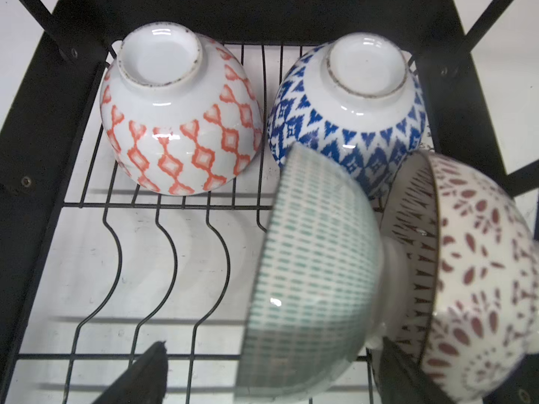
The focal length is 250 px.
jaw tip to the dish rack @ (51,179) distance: 18.1 cm
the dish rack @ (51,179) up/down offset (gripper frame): 3.2 cm up
